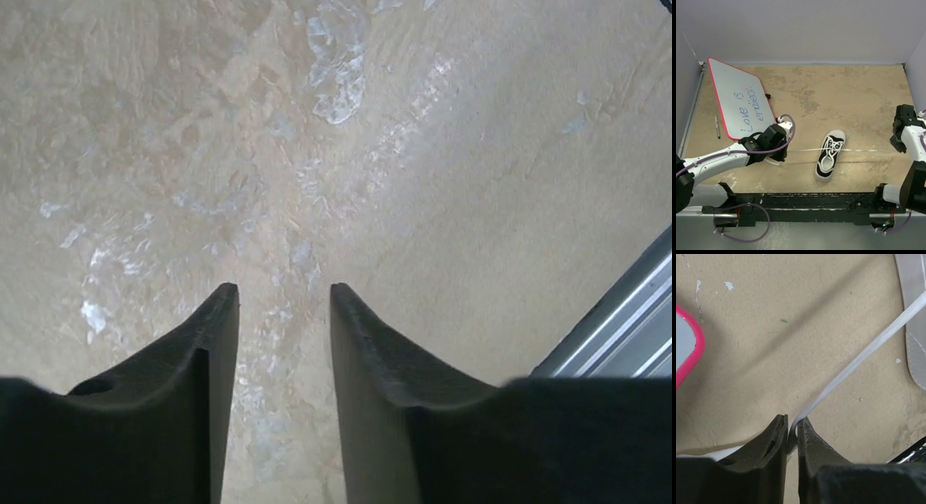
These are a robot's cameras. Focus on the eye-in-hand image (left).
With 3 cm more along my pointing direction, would I still be short of the metal rail @ x=663, y=303? Answer in JSON.
=> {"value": true}
Please say if the metal rail @ x=663, y=303 is on the left or right of the tool. Answer in JSON.
=> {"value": "right"}
